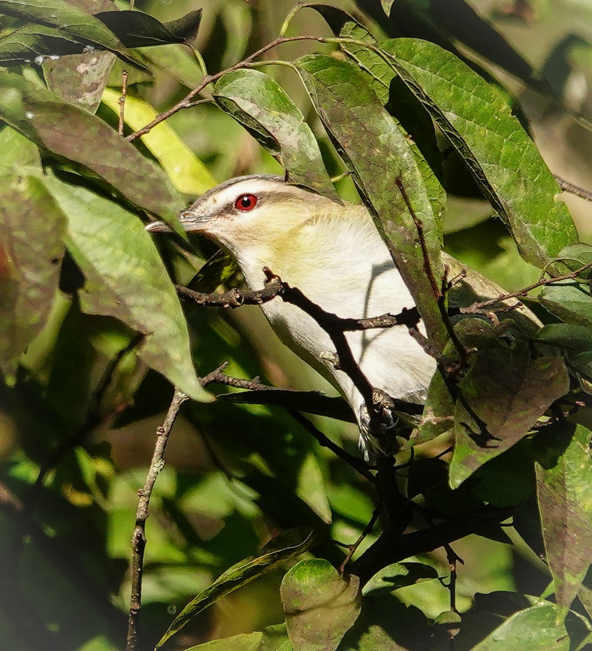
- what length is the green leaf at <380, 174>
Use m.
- 0.057 m
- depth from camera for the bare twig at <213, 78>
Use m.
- 0.231 m
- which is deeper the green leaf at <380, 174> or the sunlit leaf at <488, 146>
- the sunlit leaf
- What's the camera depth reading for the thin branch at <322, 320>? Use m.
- 0.208 m
